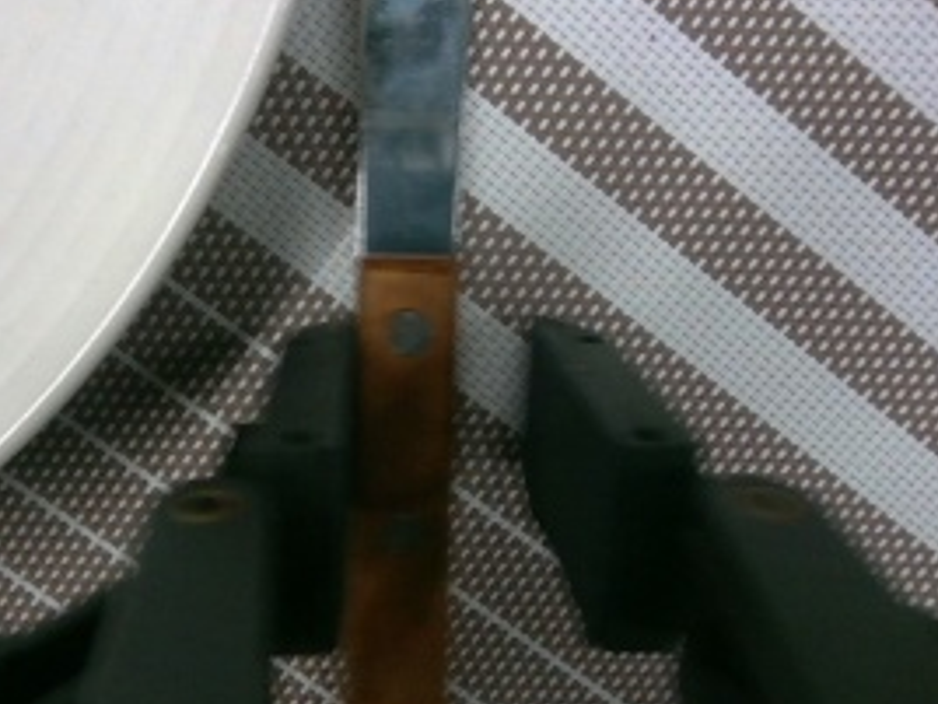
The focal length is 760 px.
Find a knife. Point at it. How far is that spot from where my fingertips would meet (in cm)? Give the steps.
Where the fingertips would meet: at (443, 380), depth ~ 11.4 cm
Knife: at (411, 635), depth ~ 9.8 cm
Forward = object depth - fingertip depth = 9.8 - 11.4 = -1.6 cm
Right of the fingertips ~ -0.5 cm
Down from the fingertips ~ 3.2 cm
Straight-line distance = sqrt(forward**2 + right**2 + down**2) = sqrt((-1.6)**2 + (-0.5)**2 + 3.2**2) = 3.6 cm
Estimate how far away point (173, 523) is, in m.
0.066
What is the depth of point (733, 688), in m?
0.062
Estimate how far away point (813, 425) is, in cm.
11.4
